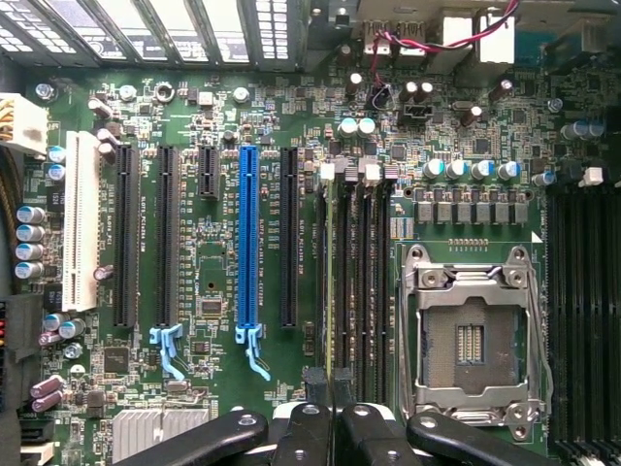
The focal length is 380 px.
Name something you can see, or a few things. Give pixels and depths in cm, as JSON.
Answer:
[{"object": "motherboard", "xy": [213, 251], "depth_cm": 19.8}, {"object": "processor socket", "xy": [471, 339], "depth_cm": 20.1}]

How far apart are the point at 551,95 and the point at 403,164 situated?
0.094m

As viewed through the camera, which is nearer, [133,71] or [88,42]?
[88,42]

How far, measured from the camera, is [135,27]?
16.9 centimetres

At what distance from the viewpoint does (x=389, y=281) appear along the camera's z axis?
0.656 feet

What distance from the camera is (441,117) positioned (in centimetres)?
20.7

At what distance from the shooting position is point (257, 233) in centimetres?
19.4

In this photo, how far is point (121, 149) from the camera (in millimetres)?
189

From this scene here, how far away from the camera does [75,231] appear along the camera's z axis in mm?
182

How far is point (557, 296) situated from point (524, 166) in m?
0.073

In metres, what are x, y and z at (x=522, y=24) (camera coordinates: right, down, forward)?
(0.107, -0.107, 0.189)

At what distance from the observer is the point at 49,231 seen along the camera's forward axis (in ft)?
0.635

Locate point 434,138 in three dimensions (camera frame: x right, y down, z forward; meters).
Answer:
(0.067, -0.054, 0.206)

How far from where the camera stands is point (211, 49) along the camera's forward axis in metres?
0.183

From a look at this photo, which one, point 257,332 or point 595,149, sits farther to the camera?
point 595,149

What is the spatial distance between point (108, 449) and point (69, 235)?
0.362ft

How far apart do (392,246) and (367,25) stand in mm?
111
